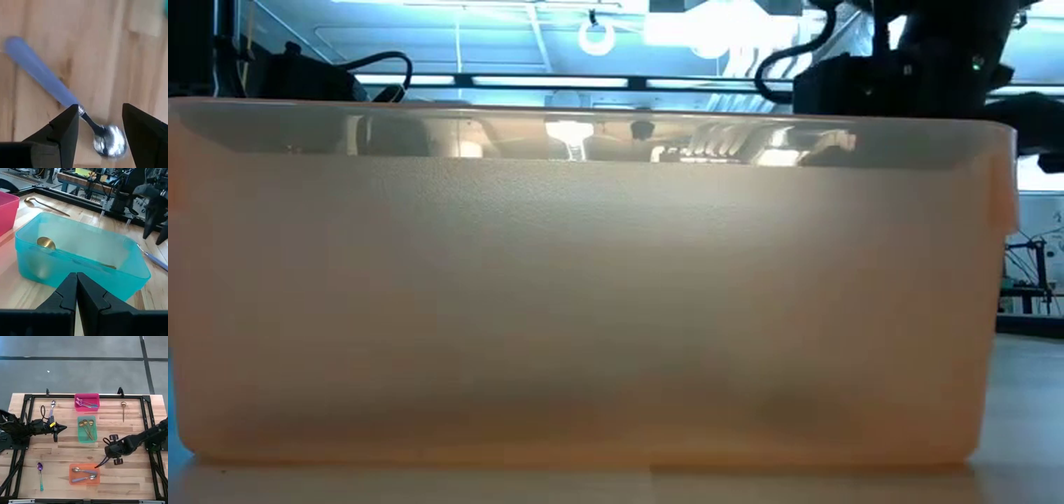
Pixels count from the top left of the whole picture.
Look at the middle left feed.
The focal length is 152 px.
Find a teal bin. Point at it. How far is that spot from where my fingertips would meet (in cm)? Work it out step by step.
Where the fingertips would meet: pixel (78, 279), depth ≈ 11.0 cm
Teal bin: pixel (30, 263), depth ≈ 20.8 cm
Ahead = object depth - fingertip depth = 20.8 - 11.0 = 9.8 cm
Right of the fingertips ≈ -5.6 cm
Down from the fingertips ≈ -0.5 cm
Distance = √(ahead² + right² + down²) = √(9.8² + (-5.6)² + (-0.5)²) = 11.3 cm
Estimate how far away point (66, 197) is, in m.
0.649
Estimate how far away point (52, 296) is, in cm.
6.9
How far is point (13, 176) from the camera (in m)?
4.676
